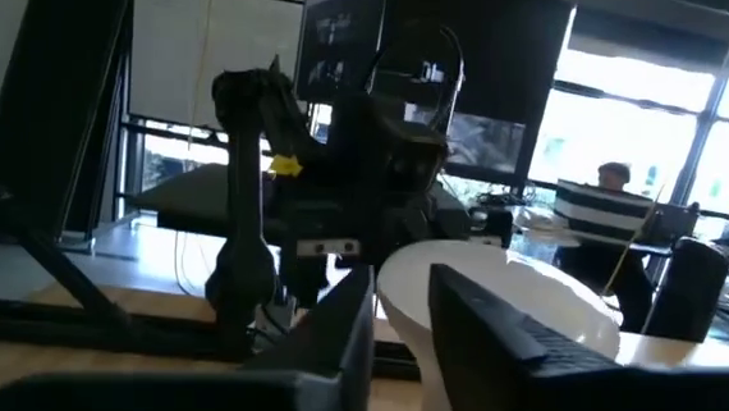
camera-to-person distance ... 191 cm
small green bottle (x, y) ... No small green bottle in this image
